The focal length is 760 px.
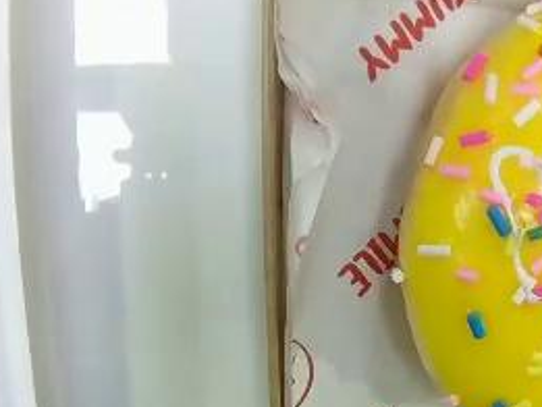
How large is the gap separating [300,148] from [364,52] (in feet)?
0.068

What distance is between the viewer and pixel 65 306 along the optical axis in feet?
0.466

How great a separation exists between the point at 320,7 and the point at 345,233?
1.65 inches

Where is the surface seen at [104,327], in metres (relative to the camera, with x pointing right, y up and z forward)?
(-0.033, -0.024, 0.144)

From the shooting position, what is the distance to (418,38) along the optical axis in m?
0.134

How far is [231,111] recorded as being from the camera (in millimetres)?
138

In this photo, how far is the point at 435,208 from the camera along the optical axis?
0.121 metres

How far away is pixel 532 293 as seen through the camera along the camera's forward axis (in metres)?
0.117

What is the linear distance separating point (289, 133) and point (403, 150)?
21 millimetres

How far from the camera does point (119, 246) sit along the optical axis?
14.1cm

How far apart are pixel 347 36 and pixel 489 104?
0.098ft

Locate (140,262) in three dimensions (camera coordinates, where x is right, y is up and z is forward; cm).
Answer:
(-2.5, -1.1, 14.2)

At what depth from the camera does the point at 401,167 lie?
0.139m

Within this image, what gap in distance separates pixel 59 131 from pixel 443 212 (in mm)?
70

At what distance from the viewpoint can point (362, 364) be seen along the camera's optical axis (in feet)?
0.481

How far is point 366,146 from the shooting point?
0.137 metres

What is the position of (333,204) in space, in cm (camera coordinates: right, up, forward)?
(1.1, 0.0, 14.0)
